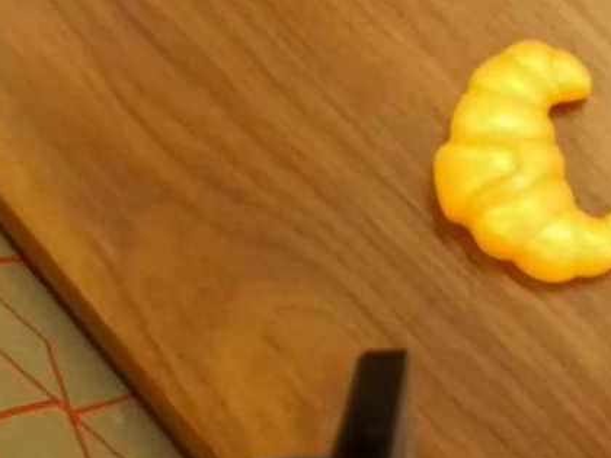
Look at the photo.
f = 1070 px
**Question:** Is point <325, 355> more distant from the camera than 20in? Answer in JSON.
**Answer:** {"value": false}

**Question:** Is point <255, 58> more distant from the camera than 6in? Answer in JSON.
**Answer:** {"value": true}

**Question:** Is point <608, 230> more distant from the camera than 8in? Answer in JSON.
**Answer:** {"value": true}

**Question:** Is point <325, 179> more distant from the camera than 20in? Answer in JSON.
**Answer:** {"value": false}

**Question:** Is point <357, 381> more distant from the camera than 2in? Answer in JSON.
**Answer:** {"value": true}

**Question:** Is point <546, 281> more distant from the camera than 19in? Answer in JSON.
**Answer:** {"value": false}

